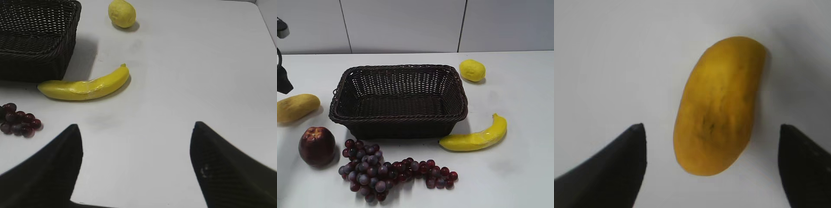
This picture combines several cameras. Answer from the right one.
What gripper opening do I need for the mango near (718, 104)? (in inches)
2.4

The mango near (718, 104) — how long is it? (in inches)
4.6

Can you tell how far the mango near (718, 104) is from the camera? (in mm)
194

